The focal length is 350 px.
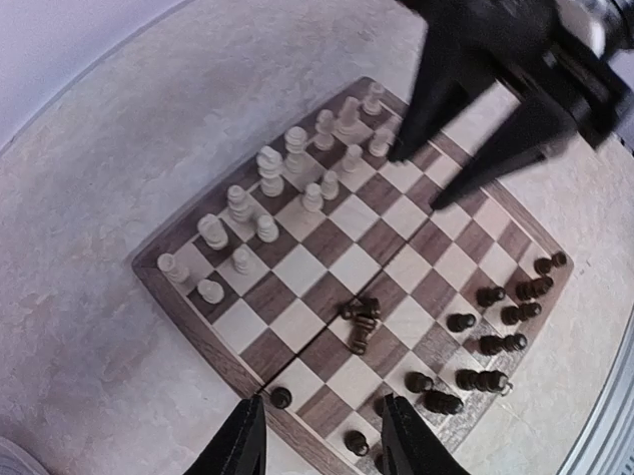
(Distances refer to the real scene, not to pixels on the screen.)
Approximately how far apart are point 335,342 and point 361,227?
0.300 feet

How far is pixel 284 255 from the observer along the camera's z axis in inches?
10.60

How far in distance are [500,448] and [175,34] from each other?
0.583 metres

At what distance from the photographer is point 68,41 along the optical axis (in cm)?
32.5

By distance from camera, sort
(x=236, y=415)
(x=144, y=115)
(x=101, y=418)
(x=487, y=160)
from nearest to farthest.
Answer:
(x=236, y=415) < (x=487, y=160) < (x=101, y=418) < (x=144, y=115)

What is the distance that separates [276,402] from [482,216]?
0.228 m

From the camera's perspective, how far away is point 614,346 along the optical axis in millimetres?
281

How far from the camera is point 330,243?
0.900 feet

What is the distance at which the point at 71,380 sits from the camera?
24.5 centimetres

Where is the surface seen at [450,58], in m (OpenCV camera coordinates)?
(0.057, -0.076, 0.131)

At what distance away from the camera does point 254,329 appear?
0.818 feet

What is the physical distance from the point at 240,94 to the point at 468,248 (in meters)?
0.271

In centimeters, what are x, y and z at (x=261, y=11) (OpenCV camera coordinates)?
(-7.3, -30.0, 40.1)

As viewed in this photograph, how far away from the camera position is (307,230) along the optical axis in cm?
27.7

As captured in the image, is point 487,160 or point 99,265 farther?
point 99,265

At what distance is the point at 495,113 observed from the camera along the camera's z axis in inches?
14.42

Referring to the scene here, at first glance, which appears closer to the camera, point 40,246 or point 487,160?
point 487,160

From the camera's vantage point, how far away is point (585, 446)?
0.245 metres

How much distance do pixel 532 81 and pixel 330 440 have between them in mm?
247

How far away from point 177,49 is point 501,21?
0.388 m

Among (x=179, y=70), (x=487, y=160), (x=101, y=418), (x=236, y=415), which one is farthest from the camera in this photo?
(x=179, y=70)

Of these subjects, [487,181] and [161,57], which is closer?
[487,181]

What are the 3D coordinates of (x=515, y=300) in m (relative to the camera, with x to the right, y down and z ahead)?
(0.170, 0.054, 0.268)
